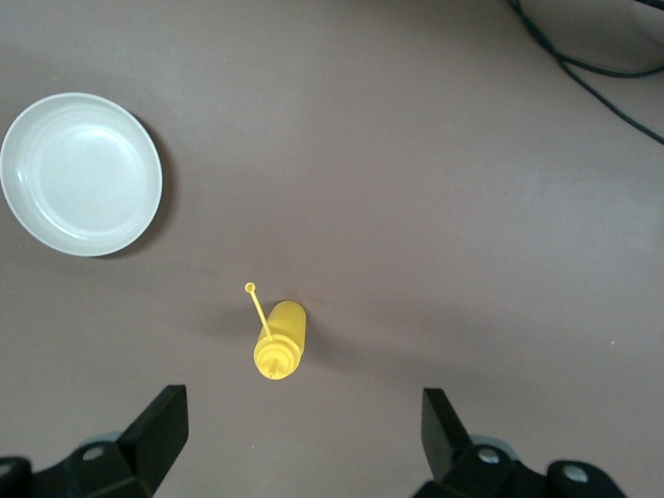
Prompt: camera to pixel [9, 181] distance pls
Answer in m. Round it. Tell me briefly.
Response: Roughly 0.49 m from the viewpoint.

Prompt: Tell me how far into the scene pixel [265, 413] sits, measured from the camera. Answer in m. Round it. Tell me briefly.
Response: Maybe 0.57 m.

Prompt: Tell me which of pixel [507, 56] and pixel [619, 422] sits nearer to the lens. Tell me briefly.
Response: The nearer one is pixel [507, 56].

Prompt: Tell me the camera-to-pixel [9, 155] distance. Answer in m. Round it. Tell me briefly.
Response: About 0.49 m from the camera.

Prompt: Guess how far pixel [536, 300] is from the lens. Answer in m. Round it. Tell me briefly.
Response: 0.55 m or so.

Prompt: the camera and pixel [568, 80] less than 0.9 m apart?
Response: Yes

